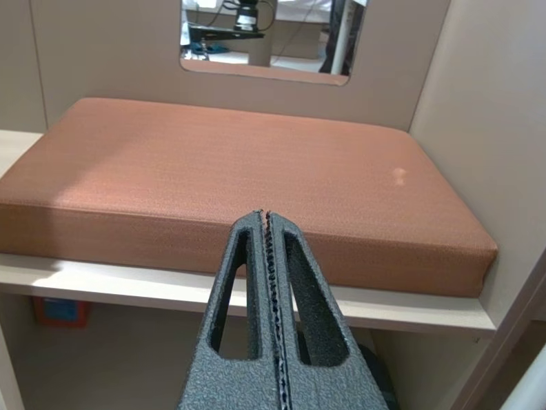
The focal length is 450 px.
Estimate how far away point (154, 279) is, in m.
0.601
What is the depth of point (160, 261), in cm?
60.9
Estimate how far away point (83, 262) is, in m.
0.616
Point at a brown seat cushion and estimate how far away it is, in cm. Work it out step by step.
Position in the image: (127, 190)
Endpoints: (8, 171), (473, 215)
Size in the image = sqrt((473 - 8)^2 + (215 - 171)^2) = 467 px
Real size ≈ 67.2 cm
Distance = focal length * real size / size in the image = 450 * 67.2 / 467 = 64.8 cm
